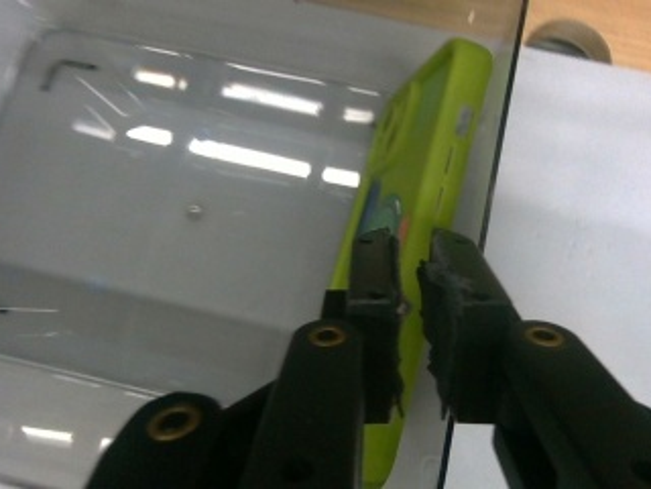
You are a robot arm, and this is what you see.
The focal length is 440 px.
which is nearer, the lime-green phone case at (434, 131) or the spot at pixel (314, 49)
the lime-green phone case at (434, 131)

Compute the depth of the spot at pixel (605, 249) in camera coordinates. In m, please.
0.200 m

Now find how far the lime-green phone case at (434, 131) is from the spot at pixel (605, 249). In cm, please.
12.8 cm

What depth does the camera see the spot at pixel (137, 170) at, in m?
0.225 m

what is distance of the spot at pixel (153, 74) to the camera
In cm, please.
23.3 cm

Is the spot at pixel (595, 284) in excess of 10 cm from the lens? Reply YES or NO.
YES

